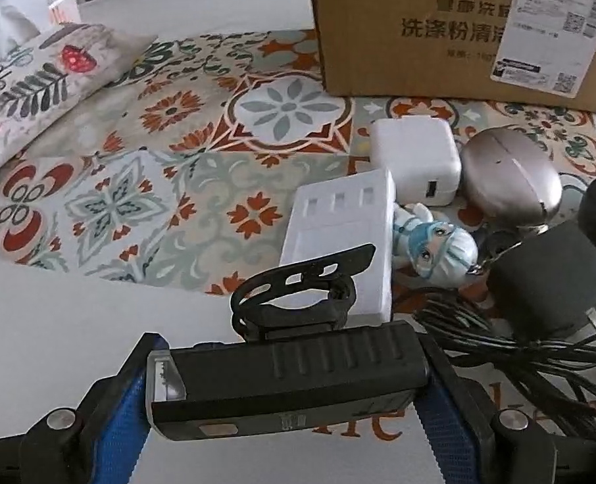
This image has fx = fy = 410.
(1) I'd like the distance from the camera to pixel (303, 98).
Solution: 27.5 cm or so.
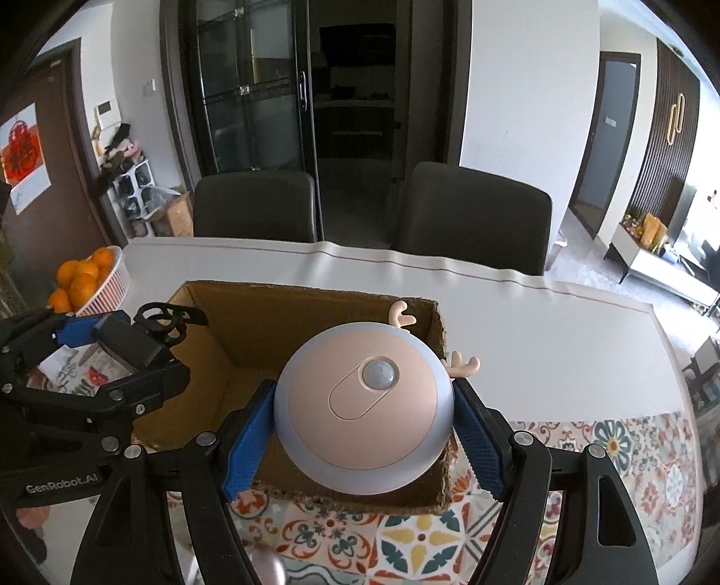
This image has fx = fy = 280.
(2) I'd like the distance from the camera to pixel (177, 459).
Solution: 6.2 cm or so.
